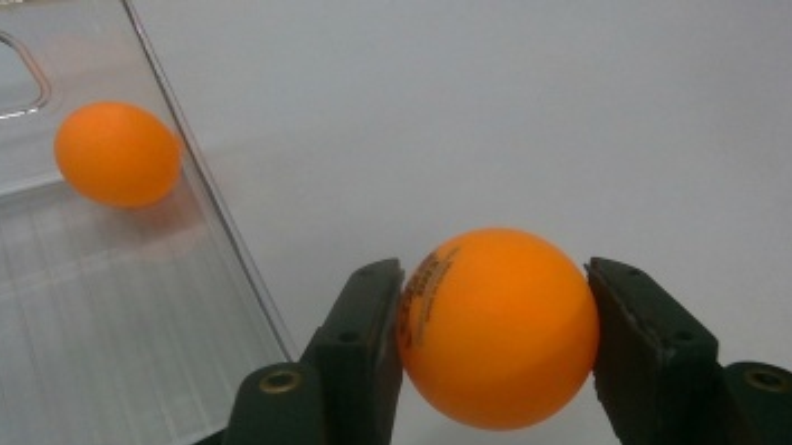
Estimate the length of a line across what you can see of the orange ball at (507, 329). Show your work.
Physical size ≈ 3.4 cm
Endpoints: (399, 329), (598, 329)
Size in the image = 598 − 399 = 199 px
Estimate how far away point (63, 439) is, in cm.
15.9
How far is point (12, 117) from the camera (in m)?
0.213
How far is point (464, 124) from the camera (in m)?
0.266
